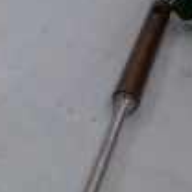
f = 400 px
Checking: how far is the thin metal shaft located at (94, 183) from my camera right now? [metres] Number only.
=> 0.209
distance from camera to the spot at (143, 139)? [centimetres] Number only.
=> 23.7
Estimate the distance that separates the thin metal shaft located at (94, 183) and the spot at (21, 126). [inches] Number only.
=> 2.3
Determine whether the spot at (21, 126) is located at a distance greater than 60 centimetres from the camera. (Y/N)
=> N
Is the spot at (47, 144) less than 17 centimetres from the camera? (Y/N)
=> N
